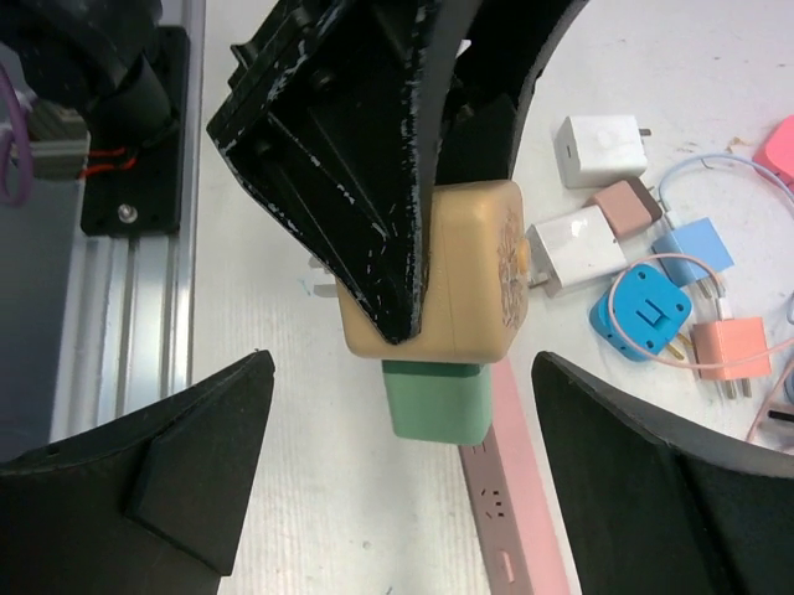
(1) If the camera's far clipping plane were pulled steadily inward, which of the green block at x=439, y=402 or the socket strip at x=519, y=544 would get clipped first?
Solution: The socket strip.
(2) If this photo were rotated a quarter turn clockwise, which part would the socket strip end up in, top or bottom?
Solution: Bottom.
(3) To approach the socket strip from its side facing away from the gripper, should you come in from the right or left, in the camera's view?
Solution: Right.
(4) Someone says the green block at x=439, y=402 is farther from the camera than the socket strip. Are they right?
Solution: No.
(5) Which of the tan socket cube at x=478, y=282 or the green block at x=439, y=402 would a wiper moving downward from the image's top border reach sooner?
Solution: The tan socket cube.
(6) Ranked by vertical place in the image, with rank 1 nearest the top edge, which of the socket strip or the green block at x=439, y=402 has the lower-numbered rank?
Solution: The green block.
